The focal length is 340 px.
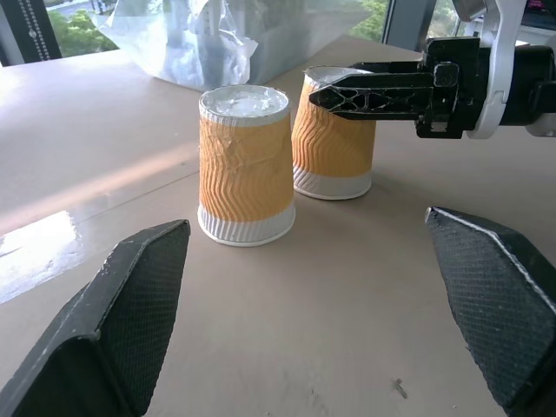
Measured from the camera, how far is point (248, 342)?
0.176 metres

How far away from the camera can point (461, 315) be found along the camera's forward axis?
0.274 feet

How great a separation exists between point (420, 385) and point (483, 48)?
0.185 metres

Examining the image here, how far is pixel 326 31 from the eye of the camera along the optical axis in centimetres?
55.3

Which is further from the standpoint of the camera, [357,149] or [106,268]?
[357,149]

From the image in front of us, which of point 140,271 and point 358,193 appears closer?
point 140,271

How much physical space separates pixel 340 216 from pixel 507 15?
15.7 cm

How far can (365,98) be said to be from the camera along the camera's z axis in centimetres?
21.3

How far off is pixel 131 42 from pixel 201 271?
384 mm

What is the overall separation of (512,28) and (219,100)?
0.165m

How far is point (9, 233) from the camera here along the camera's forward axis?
23.0 centimetres

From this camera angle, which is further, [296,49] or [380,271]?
[296,49]

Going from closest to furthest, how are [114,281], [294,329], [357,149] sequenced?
[114,281], [294,329], [357,149]

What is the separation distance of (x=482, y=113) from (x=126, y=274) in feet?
0.693

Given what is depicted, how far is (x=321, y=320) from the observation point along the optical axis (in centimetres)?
18.9

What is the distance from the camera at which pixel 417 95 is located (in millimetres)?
202

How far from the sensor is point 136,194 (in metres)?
0.273

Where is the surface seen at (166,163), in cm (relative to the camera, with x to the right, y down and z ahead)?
(-10.5, -4.3, 31.5)

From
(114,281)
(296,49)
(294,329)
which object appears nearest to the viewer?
(114,281)

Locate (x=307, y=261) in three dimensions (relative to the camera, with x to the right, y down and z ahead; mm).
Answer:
(18, 34, 225)

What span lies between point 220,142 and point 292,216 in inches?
3.15

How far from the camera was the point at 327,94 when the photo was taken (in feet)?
0.731

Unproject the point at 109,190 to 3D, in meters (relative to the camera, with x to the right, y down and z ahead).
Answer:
(-0.139, -0.016, 0.275)
